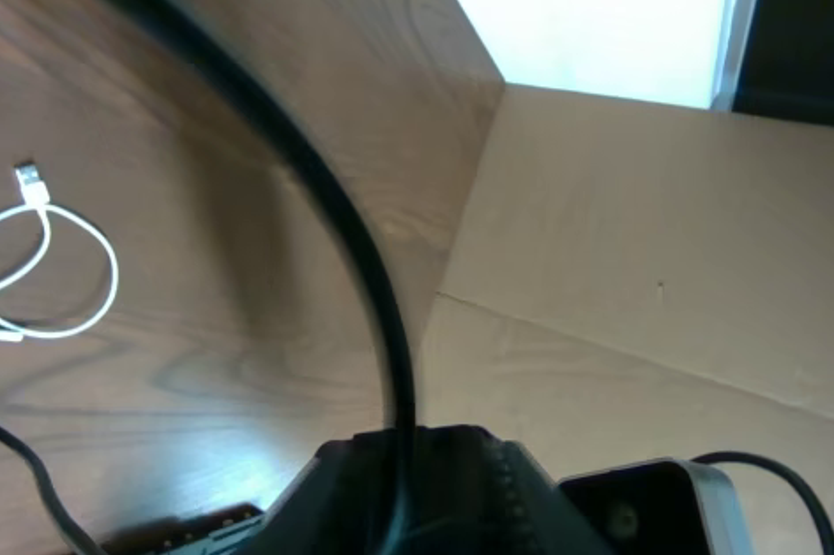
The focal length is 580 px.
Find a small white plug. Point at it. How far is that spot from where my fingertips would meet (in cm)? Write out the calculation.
Where the fingertips would meet: pixel (419, 472), depth ~ 9.5 cm
Small white plug: pixel (34, 188), depth ~ 38.7 cm
Forward = object depth - fingertip depth = 38.7 - 9.5 = 29.2 cm
Right of the fingertips ~ -26.4 cm
Down from the fingertips ~ -8.9 cm
Straight-line distance = sqrt(forward**2 + right**2 + down**2) = sqrt(29.2**2 + (-26.4)**2 + (-8.9)**2) = 40.4 cm
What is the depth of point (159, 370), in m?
0.53
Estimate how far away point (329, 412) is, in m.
0.83
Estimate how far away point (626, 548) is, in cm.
14.1
